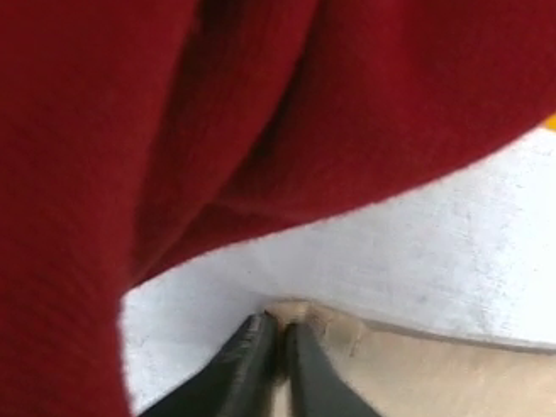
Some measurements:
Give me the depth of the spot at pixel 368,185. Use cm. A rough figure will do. 7cm
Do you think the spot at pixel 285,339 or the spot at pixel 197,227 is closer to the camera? The spot at pixel 197,227
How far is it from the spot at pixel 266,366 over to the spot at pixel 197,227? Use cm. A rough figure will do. 6cm
